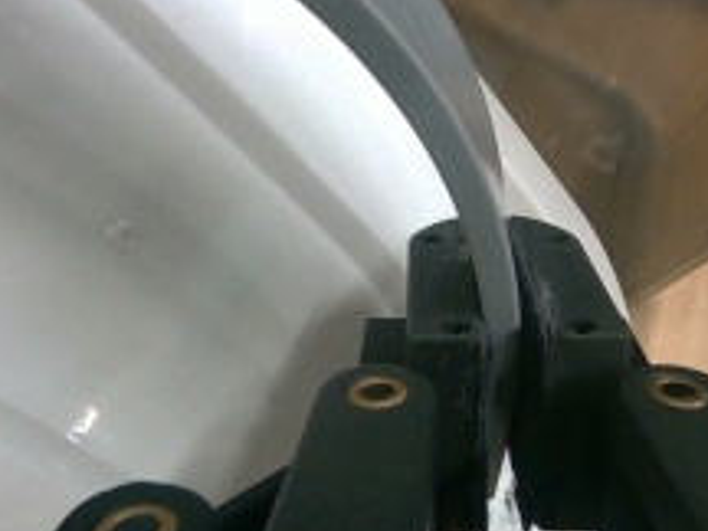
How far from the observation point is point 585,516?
0.082 meters

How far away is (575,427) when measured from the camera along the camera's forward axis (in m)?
0.079

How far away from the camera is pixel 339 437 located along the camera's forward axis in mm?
67

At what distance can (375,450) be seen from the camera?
2.56 inches

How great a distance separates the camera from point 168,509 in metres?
0.062

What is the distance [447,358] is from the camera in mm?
80

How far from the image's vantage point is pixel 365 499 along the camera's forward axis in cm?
5.9

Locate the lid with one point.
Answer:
[54,191]
